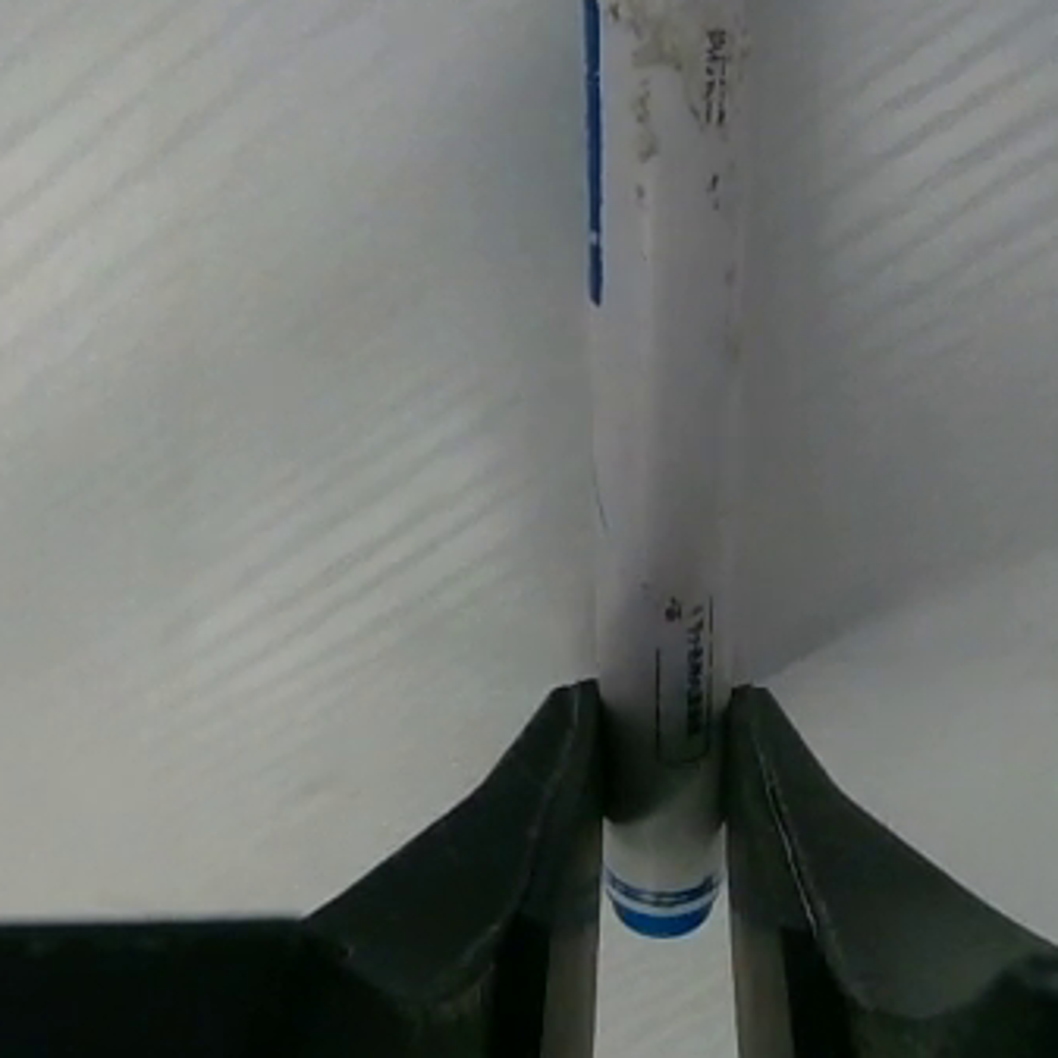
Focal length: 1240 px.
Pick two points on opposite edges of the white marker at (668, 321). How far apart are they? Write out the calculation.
Actual span ≈ 1.4 cm
Edges: (591, 321), (739, 321)
Span in pixels = 739 − 591 = 148 px
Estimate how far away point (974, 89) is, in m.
0.122
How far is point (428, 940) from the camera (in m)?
0.079
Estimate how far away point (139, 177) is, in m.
0.127
